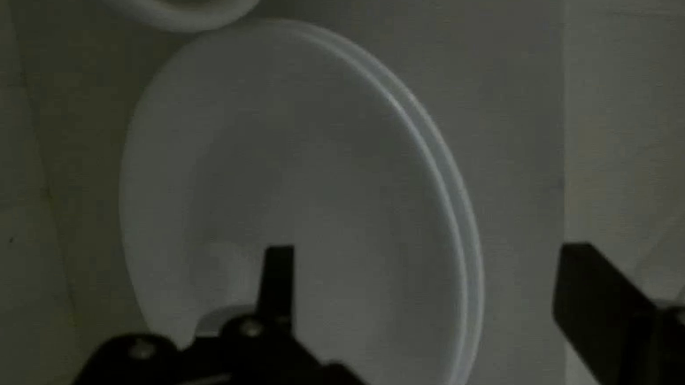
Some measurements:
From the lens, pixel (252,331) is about 13.2 centimeters away.
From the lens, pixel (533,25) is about 20.7 centimeters away.
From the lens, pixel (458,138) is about 22.4 centimeters away.
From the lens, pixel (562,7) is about 20.2 centimeters away.
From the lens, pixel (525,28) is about 20.8 centimeters away.
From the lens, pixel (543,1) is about 20.4 centimeters away.
